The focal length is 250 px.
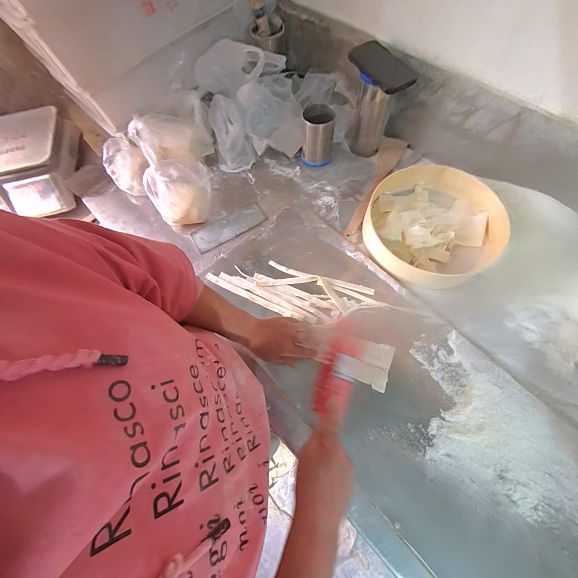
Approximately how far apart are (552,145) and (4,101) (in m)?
1.438

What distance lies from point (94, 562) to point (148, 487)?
39mm

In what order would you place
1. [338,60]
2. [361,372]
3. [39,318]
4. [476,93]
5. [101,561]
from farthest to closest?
[338,60] → [476,93] → [361,372] → [39,318] → [101,561]

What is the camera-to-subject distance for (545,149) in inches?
20.80

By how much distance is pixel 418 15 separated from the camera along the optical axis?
21.03 inches

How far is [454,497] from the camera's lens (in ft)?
1.389

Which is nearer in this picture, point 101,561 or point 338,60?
point 101,561

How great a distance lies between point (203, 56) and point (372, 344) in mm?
825

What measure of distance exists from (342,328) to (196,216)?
17.88 inches

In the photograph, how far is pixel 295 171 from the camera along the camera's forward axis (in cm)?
72.1

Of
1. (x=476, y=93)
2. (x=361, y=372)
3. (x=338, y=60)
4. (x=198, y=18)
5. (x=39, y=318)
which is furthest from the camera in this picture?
(x=338, y=60)

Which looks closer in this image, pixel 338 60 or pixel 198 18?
pixel 198 18

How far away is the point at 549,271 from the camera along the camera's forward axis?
55.0 cm

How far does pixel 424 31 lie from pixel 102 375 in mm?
838

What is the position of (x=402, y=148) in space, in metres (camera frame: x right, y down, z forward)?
(0.333, -0.414, 0.732)

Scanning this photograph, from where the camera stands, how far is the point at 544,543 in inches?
15.65

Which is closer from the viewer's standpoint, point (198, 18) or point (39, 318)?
point (39, 318)

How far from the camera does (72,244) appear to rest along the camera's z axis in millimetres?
219

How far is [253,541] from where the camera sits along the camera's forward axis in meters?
0.233

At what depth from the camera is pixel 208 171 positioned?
72.0 centimetres

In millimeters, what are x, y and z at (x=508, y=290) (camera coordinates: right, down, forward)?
(489, 2, 555)

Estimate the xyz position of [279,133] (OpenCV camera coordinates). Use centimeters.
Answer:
(-2.9, -45.9, 73.4)

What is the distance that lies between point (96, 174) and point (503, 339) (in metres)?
1.087
